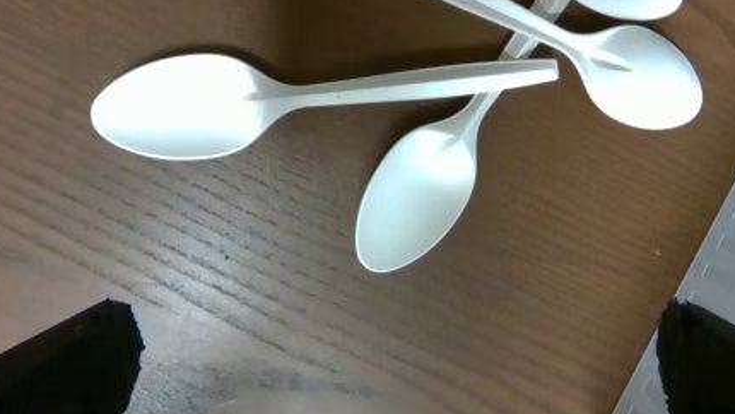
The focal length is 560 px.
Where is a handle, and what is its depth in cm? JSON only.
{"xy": [458, 81], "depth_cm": 20.7}
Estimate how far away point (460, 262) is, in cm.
22.7
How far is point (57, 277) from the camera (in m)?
0.208
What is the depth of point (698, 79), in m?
0.228
